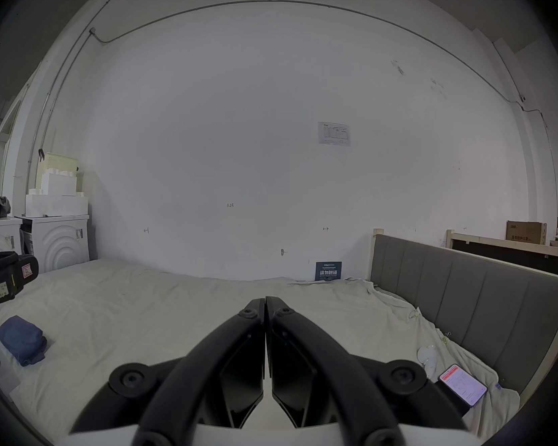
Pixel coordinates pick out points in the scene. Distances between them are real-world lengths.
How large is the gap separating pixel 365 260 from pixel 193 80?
6.158 feet

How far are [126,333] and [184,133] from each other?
1.251m

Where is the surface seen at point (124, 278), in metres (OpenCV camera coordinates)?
(-0.899, 0.337, 0.851)

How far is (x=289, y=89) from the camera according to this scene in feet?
3.765

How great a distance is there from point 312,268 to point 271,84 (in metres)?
1.323

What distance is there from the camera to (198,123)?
1.146m

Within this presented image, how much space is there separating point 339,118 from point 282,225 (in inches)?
33.62

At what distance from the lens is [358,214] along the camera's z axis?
1215 mm

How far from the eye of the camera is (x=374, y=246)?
1.126 m

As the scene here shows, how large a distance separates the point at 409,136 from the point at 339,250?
1072mm

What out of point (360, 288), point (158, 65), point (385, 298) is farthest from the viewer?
point (158, 65)

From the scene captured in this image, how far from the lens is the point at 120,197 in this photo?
1.155 meters

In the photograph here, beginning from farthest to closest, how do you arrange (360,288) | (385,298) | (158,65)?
(158,65)
(360,288)
(385,298)

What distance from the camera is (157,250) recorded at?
118.3cm

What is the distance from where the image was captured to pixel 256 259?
1.207 m

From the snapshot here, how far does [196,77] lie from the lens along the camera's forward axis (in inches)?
43.94

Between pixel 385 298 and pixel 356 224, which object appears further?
pixel 356 224

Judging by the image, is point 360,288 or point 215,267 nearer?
point 360,288

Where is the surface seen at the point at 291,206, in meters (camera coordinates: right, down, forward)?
(0.080, -0.104, 1.199)

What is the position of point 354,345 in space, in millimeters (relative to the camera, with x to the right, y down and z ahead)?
(249, 395, 510)

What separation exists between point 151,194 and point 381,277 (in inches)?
62.93

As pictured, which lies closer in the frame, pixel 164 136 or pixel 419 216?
pixel 164 136

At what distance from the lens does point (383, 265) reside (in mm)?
978
